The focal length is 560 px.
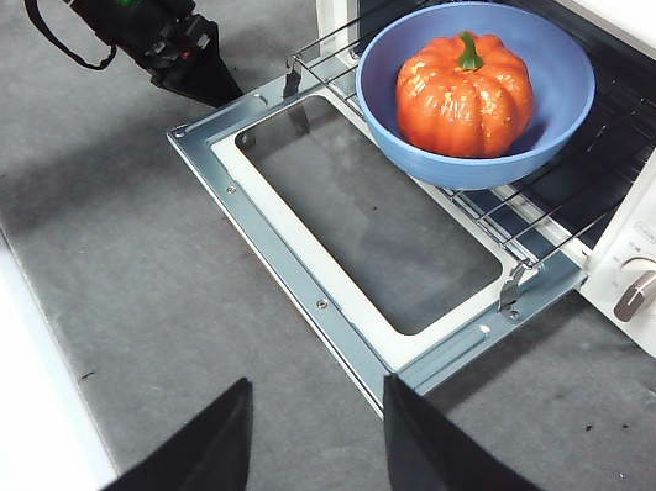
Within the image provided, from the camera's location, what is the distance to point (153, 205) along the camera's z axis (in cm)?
46.9

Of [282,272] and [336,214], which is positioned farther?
[336,214]

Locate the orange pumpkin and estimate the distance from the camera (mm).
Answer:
(465, 95), 321 mm

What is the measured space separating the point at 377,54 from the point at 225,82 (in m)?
0.177

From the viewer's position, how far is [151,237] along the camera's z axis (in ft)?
1.476

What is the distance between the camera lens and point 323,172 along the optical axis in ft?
1.575

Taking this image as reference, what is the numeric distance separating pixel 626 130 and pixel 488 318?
19.8 cm

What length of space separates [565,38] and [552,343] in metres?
0.195

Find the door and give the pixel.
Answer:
[342, 241]

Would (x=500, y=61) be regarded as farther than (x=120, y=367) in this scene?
No

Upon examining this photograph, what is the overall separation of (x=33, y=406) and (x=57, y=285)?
95mm

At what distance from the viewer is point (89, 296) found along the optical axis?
16.57 inches

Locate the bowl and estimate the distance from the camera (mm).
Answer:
(552, 68), 356 mm

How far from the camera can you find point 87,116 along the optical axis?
532mm

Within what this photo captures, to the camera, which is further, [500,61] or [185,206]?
[185,206]

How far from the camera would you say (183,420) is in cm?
36.4

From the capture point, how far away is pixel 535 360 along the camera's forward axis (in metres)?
0.376

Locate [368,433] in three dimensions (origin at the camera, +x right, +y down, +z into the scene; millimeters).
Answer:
(26, 121, 355)

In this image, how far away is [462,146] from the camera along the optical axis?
0.329m

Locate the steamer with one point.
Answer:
[651, 153]

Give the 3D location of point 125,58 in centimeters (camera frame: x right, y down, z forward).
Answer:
(-20.8, -19.2, 57.7)
